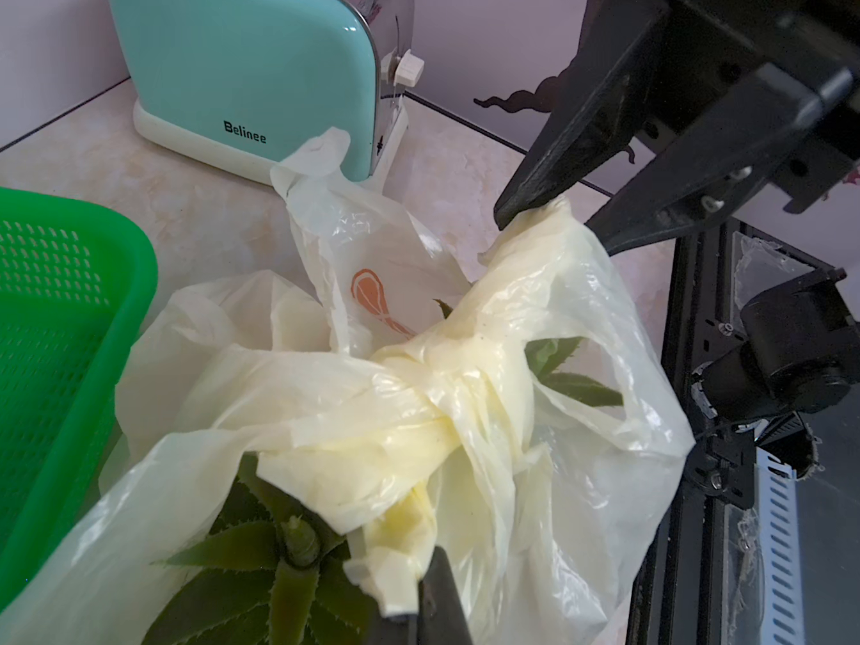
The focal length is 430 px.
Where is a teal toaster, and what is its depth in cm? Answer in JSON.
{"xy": [267, 54], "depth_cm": 37.1}
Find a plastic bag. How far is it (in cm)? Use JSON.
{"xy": [395, 414], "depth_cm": 9.5}
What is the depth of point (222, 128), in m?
0.436
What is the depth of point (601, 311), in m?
0.131
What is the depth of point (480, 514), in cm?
10.3
